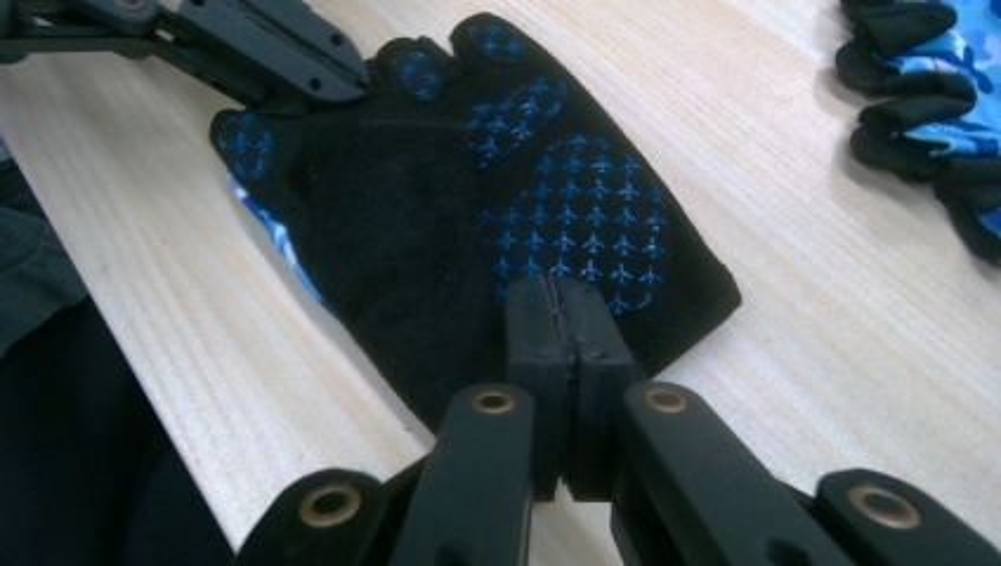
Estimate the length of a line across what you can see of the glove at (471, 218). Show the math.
Physical span ≈ 7.6 cm
Opposite edges: (339, 318), (607, 117)
Span in the image = √((607 − 339)² + (318 − 117)²) = 335 px
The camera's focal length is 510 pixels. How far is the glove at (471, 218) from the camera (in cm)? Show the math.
Depth = focal length × physical span / span in the image = 510 × 7.6 / 335 = 11.6 cm
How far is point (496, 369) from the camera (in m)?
0.097
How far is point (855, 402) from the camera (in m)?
0.111
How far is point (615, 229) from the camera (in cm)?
11.0
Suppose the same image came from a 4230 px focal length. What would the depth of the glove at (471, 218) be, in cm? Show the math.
Depth = focal length × physical span / span in the image = 4230 × 7.6 / 335 = 96.0 cm
